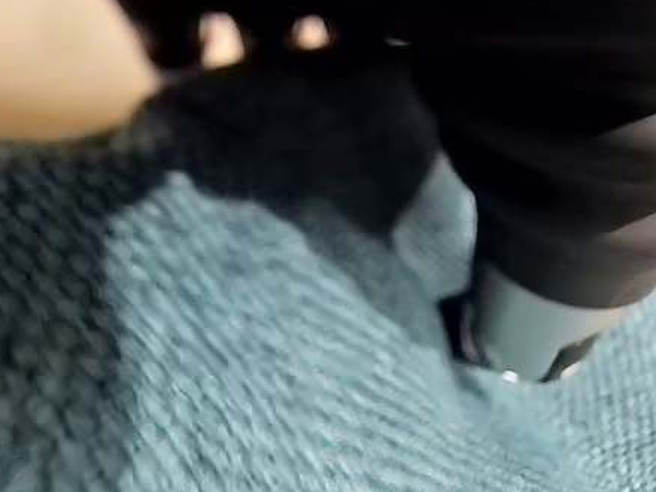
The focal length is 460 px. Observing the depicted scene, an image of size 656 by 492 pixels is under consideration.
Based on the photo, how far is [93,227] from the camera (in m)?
0.07

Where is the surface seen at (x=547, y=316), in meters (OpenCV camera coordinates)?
(0.035, 0.011, 0.073)

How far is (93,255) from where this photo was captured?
67mm

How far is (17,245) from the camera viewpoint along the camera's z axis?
0.06 metres

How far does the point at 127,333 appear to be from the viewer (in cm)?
6.5

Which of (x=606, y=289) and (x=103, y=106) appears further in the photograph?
(x=103, y=106)

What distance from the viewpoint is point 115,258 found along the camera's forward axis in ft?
0.22

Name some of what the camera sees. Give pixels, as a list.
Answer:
- blue cloth (218,448)

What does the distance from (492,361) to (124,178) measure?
0.07 m

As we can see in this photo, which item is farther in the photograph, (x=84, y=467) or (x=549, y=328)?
(x=549, y=328)

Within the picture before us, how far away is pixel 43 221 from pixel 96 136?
0.072ft

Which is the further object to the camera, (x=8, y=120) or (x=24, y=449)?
(x=8, y=120)

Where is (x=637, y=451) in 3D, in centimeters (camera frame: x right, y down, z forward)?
(6.5, 4.3, 9.8)

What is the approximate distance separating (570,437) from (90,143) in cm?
10.6

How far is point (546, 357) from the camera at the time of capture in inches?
3.18

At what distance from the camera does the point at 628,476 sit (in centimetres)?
9.5

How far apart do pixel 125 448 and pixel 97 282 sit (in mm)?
22

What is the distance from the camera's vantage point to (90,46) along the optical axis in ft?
0.34
